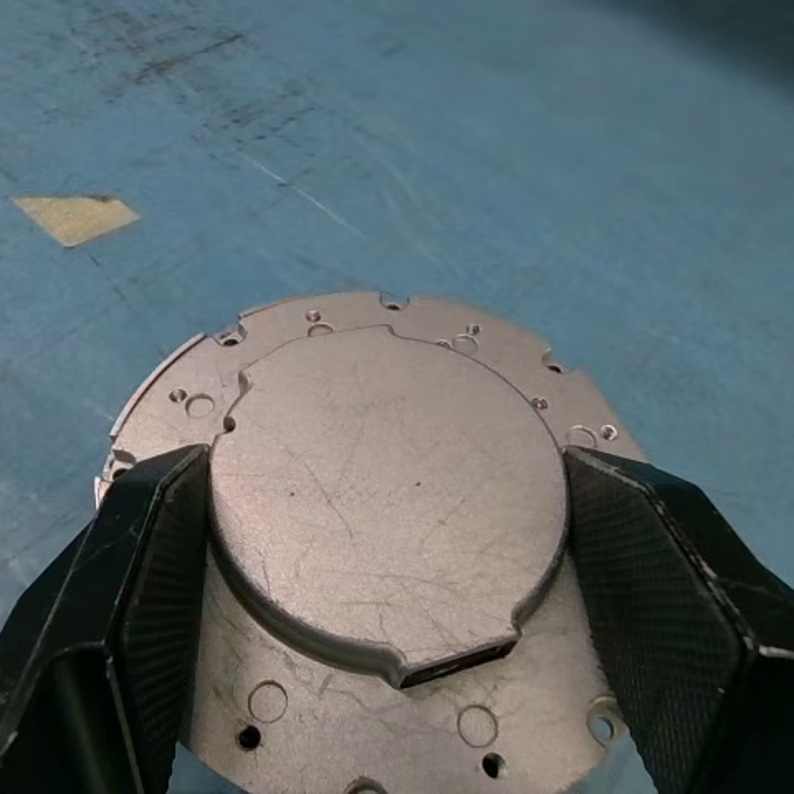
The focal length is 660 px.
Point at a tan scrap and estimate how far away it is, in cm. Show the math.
Position in the image: (75, 215)
Endpoints: (35, 221), (134, 221)
Size in pixels = 134 − 35 = 99 px
Real size ≈ 2.7 cm
Depth = focal length × real size / size in pixels = 660 × 2.7 / 99 = 18.0 cm
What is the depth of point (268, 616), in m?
0.09
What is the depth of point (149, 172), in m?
0.20
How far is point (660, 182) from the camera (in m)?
0.22
